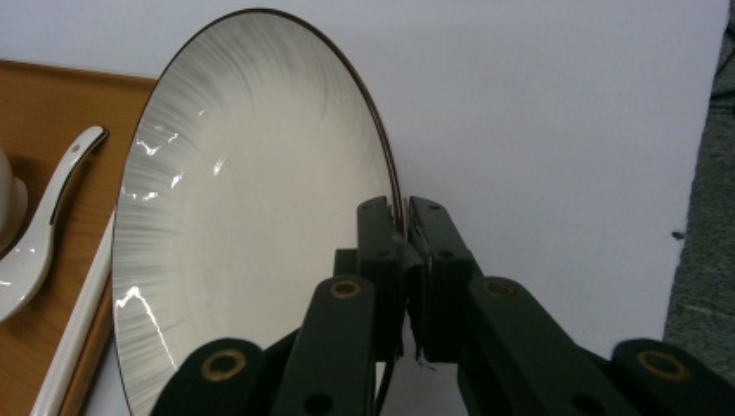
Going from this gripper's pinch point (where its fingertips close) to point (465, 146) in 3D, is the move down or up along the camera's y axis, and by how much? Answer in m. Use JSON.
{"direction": "up", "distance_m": 0.033}

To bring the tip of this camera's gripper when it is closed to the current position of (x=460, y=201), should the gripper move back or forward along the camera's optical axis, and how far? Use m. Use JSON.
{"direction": "forward", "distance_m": 0.048}

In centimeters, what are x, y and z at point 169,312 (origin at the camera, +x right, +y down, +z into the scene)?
(-9.5, 5.1, 18.0)

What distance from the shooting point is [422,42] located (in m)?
0.18

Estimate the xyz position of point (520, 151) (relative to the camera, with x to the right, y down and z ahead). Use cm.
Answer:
(6.4, -2.3, 15.7)

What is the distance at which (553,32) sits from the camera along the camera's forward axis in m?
0.16

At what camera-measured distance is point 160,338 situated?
0.573ft

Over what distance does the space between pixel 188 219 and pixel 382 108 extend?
11.2 cm

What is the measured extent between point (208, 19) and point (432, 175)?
189 millimetres

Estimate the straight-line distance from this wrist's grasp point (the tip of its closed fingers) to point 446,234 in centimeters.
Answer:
2.8

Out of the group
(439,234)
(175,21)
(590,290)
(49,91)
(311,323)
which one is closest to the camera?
(311,323)

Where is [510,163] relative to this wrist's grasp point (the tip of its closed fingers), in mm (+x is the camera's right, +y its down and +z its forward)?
(51, -25, 45)

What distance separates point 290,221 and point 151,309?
0.266 ft

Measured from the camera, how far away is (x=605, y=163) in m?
0.14

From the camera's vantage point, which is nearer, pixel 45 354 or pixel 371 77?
pixel 371 77

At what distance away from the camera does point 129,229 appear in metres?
0.19

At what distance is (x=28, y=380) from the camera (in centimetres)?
22.1

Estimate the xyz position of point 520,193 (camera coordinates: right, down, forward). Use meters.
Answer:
(0.063, -0.006, 0.153)

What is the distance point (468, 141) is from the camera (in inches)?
6.51

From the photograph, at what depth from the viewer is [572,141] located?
15.1 cm

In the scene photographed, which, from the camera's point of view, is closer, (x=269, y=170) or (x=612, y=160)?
(x=612, y=160)

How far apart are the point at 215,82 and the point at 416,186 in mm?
104

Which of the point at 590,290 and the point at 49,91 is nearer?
the point at 590,290

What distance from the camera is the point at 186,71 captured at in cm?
17.4

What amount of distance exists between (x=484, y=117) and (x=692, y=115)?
0.07 m

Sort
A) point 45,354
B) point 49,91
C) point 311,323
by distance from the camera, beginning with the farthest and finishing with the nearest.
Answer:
1. point 49,91
2. point 45,354
3. point 311,323

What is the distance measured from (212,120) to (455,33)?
124mm
